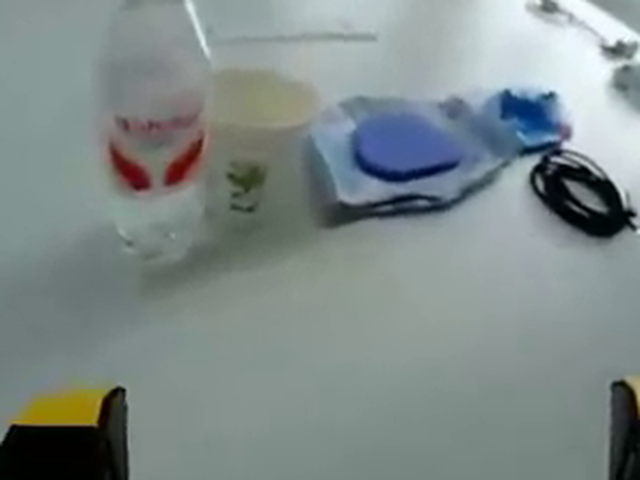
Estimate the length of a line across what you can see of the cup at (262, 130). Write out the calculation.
True size: about 10.1 cm
Edge pixels: (258, 223), (266, 70)
Apparent size = sqrt((266 - 258)^2 + (223 - 70)^2) = 153 px
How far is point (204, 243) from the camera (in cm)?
27.2
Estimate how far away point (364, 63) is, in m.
0.52
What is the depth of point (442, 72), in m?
0.57
